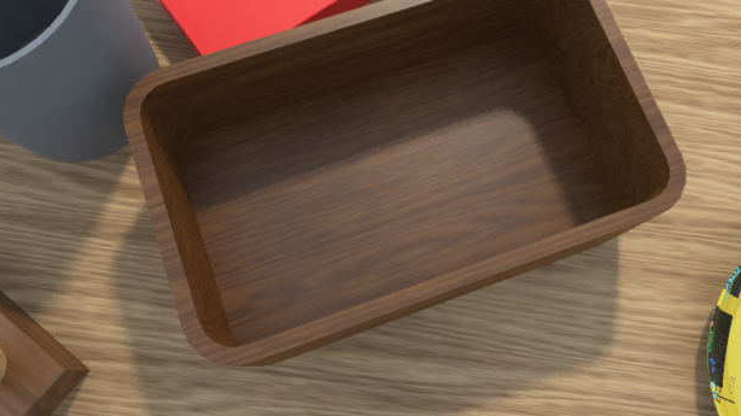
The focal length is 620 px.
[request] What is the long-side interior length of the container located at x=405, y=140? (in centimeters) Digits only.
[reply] 19
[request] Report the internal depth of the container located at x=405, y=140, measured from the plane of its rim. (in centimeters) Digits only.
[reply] 6
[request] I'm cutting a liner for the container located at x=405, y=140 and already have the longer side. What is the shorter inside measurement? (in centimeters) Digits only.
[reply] 11
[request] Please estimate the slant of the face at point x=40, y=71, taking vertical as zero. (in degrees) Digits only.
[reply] 3
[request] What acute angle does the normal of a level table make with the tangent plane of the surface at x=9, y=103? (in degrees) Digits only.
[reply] 3
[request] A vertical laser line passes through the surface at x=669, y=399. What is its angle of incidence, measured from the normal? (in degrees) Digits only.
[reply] 0
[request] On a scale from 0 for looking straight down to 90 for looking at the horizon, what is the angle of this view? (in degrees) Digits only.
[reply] 15
